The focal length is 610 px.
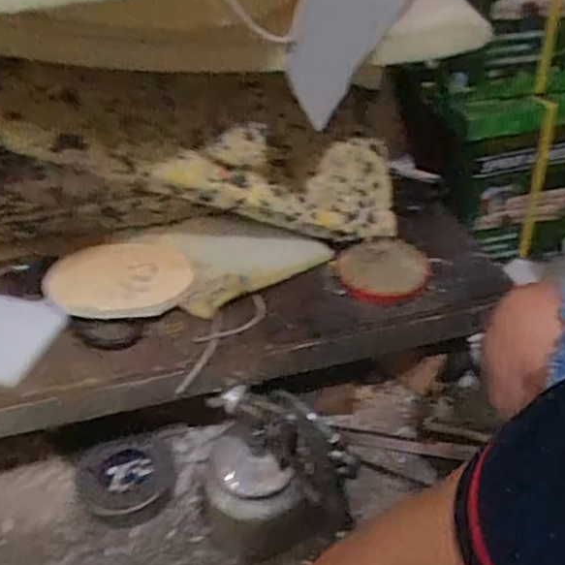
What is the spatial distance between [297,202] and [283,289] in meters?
0.103

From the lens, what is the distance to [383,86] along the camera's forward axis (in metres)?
0.759

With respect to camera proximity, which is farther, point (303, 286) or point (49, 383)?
point (303, 286)

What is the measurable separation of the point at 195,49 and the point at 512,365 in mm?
408

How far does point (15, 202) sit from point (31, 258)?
8.8 cm

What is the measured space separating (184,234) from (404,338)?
29.3 centimetres

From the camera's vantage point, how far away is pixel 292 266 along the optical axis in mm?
722

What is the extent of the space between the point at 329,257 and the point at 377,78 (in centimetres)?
22.2

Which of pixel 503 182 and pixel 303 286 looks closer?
pixel 303 286

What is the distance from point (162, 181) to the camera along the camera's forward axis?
2.149 ft

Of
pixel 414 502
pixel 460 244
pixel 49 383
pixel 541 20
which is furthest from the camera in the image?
pixel 460 244

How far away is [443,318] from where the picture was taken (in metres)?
0.678

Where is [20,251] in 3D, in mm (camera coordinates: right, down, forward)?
(-318, -38, 751)

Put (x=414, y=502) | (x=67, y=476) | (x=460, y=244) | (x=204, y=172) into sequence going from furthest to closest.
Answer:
(x=460, y=244) > (x=67, y=476) > (x=204, y=172) > (x=414, y=502)

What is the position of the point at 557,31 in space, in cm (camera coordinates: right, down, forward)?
(38.2, -34.8, 83.7)

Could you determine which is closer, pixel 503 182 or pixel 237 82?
pixel 237 82

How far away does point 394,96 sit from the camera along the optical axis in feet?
2.584

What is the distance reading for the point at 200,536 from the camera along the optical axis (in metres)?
0.666

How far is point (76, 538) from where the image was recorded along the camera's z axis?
66.5cm

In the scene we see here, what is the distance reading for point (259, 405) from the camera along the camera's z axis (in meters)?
0.540

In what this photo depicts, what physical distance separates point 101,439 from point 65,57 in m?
0.443

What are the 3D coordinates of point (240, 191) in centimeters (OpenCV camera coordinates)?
(-4.6, -10.0, 66.9)

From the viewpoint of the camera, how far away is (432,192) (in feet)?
2.872
